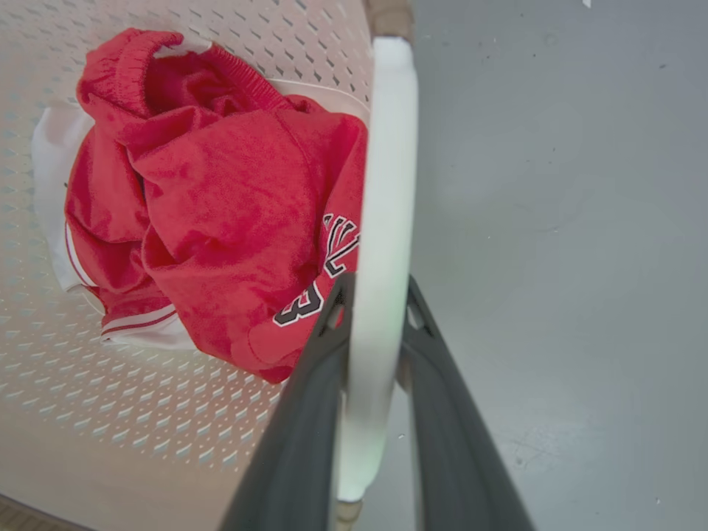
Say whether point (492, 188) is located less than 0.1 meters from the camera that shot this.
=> Nope
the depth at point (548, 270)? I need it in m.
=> 0.249 meters
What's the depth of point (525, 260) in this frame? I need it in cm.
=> 25.2 centimeters
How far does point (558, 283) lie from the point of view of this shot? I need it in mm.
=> 249 millimeters
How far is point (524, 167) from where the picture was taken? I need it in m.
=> 0.245 meters
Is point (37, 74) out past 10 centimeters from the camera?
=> Yep
